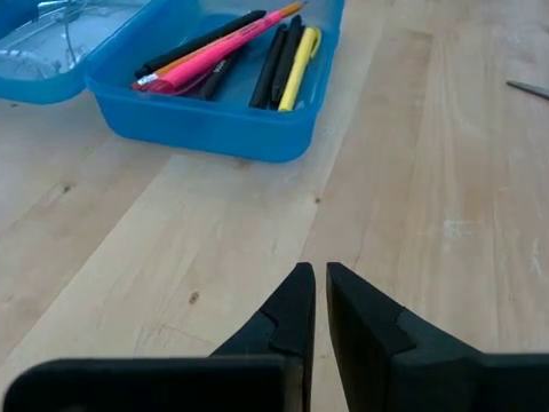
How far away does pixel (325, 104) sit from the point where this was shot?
259 mm

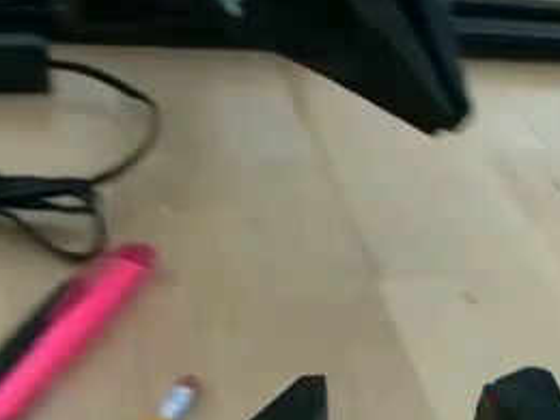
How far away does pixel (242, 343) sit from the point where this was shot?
248 mm

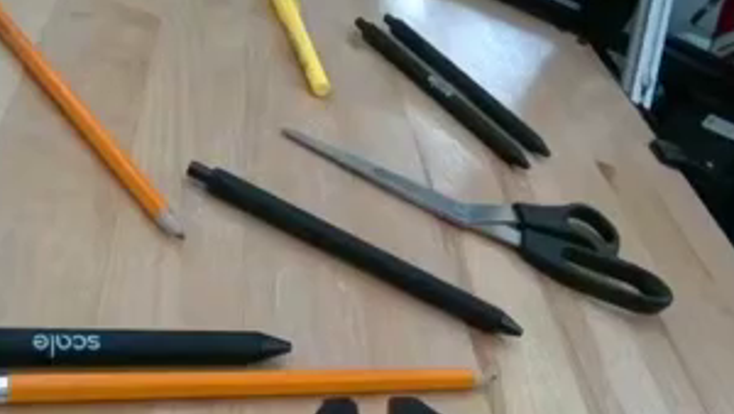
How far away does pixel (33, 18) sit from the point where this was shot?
332 mm

